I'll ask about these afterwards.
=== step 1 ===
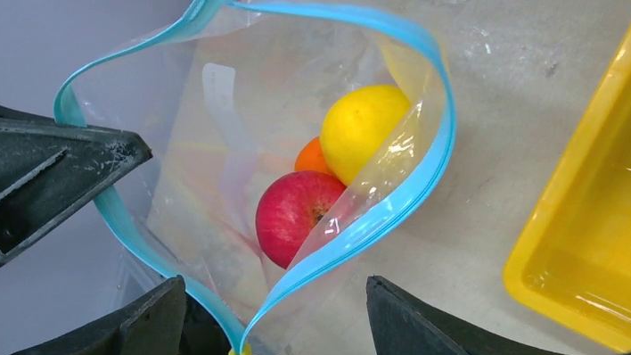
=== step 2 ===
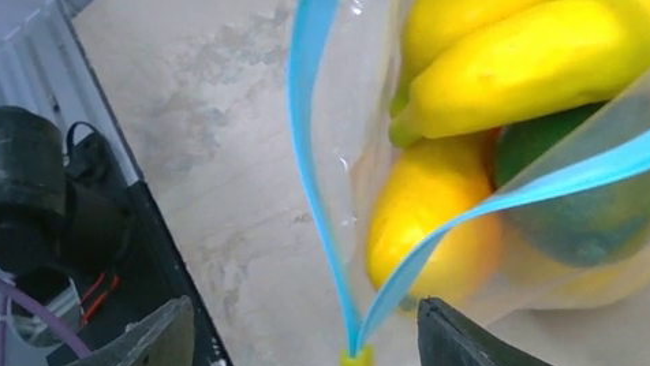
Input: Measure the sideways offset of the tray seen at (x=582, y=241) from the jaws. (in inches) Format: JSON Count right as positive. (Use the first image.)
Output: {"right_in": 8.5}
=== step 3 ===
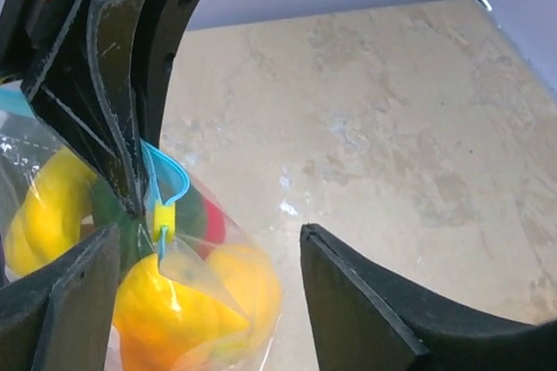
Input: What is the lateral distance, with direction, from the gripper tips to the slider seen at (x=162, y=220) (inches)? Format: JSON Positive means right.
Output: {"right_in": -0.8}
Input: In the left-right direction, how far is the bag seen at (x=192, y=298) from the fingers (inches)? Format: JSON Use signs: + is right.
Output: {"right_in": -0.4}
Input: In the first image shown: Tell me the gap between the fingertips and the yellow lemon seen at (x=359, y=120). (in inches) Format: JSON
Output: {"answer_in": 5.9}
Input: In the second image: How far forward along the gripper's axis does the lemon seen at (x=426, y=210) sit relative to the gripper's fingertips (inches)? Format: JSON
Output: {"answer_in": 2.8}
